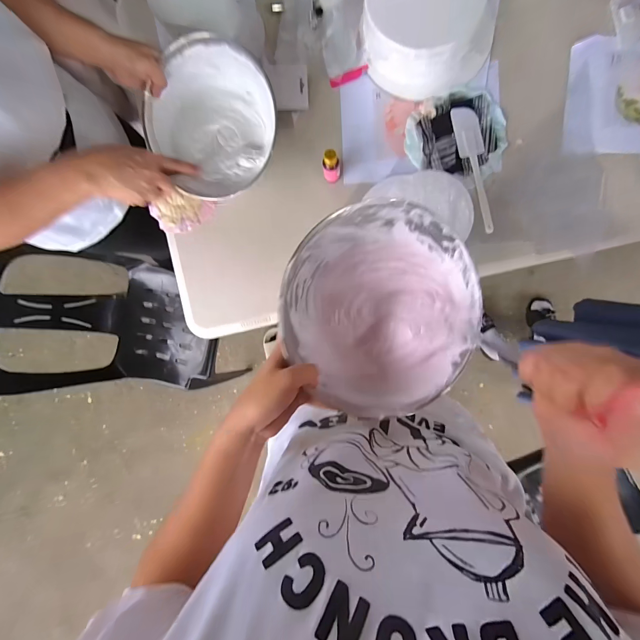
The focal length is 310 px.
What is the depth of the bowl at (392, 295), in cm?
37.0
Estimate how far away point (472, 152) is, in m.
0.580
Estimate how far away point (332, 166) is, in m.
0.559
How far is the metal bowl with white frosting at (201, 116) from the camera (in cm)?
57.5
